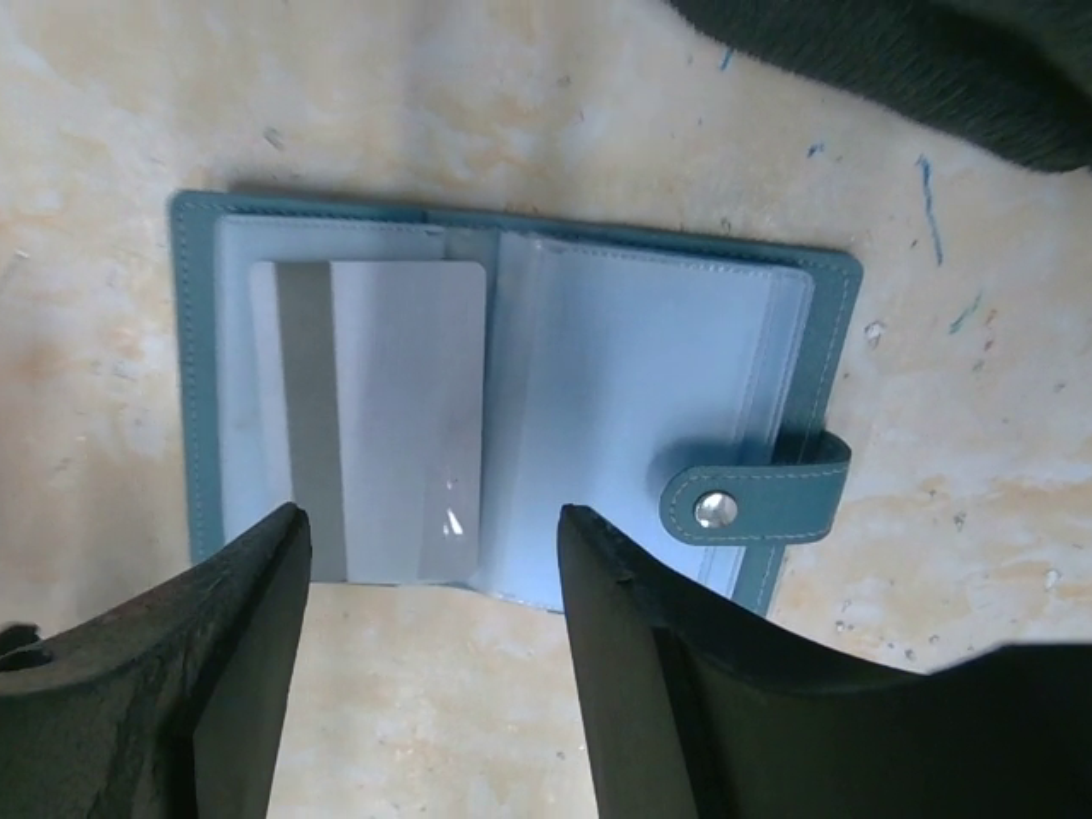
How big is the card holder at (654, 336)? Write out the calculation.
Real size ≈ 16.1 cm
Edge pixels: (181, 382), (836, 439)
Size in pixels = √((836 − 181)² + (439 − 382)²) = 657 px
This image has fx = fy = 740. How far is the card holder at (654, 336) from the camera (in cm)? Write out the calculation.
Distance = focal length × real size ÷ size in pixels = 740 × 16.1 ÷ 657 = 18.1 cm
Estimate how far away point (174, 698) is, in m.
0.074
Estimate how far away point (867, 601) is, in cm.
19.8
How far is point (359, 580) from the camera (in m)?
0.198
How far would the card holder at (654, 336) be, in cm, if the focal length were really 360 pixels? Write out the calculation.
Distance = focal length × real size ÷ size in pixels = 360 × 16.1 ÷ 657 = 8.8 cm
